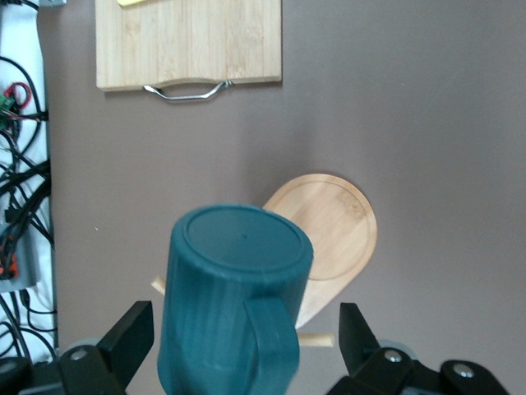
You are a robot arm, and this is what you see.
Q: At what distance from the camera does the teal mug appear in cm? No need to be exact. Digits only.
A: 14
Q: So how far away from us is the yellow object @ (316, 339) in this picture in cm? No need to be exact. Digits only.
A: 26
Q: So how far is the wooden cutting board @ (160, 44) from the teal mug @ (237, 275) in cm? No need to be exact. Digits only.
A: 37
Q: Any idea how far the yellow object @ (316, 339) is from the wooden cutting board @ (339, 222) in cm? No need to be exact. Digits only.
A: 16
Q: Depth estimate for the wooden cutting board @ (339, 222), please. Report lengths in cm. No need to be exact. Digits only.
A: 38
